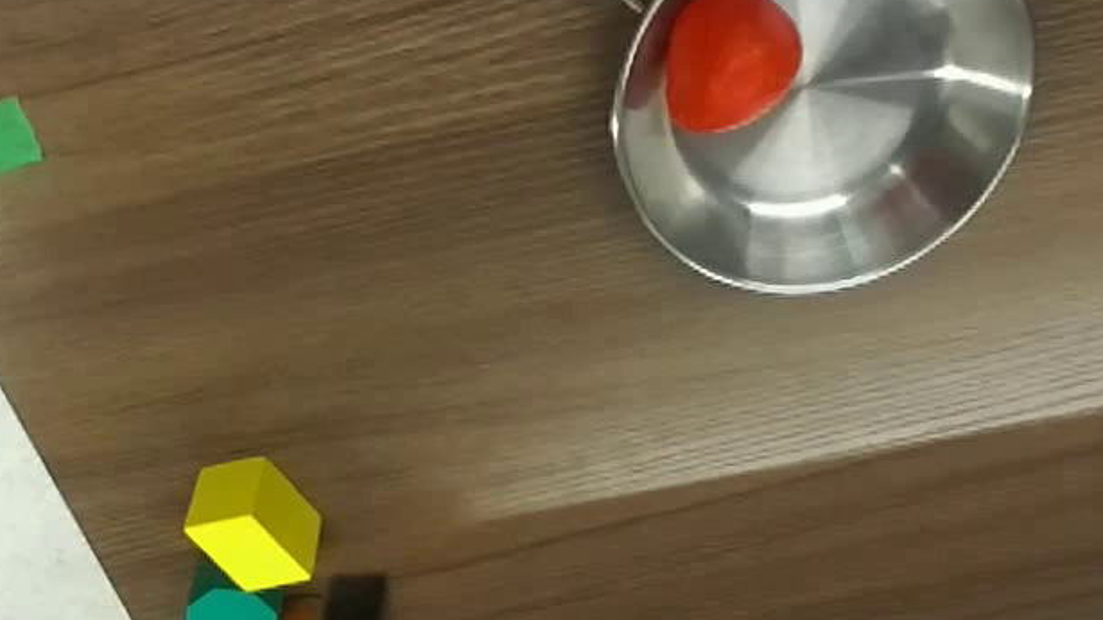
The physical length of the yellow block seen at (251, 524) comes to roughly 0.062 m.
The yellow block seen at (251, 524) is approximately 0.044 m in width.
